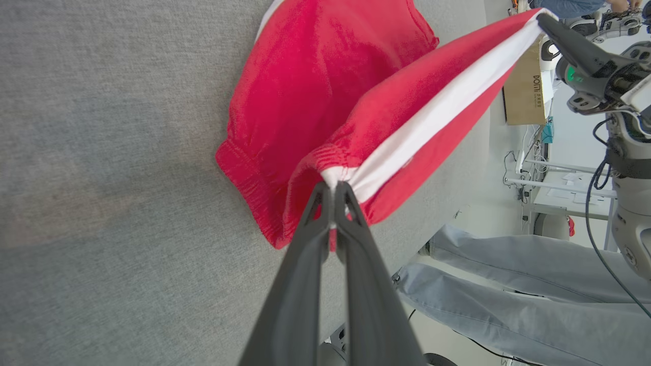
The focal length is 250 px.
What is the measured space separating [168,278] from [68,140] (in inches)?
3.82

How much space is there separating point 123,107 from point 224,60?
2.66 inches

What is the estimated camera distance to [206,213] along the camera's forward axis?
169 millimetres

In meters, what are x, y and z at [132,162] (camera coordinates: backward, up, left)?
(-0.139, 0.008, 0.110)

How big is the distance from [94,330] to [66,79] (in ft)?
0.455

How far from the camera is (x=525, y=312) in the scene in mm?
571

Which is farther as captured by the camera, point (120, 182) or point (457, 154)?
point (457, 154)

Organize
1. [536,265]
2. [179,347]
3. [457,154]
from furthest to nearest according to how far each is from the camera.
[536,265], [457,154], [179,347]

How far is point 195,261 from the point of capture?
16.7cm

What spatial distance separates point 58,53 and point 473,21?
60.6 centimetres

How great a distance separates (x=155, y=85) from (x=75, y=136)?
1.91 inches

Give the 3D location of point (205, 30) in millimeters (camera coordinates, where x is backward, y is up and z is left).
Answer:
(-158, 95, 78)

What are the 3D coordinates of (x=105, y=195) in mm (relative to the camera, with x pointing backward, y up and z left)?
(-132, -11, 121)

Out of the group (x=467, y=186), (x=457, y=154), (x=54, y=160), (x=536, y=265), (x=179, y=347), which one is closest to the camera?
(x=54, y=160)

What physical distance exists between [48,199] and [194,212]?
71mm

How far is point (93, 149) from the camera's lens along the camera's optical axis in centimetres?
12.7

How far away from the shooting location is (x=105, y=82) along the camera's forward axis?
5.03 inches

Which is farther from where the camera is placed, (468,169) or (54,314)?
(468,169)

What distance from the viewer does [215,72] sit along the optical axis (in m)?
0.164

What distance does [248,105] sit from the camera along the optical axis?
174 mm

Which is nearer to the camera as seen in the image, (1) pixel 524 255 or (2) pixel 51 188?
(2) pixel 51 188

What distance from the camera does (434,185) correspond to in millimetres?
404

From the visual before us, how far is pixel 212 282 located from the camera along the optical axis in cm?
17.7
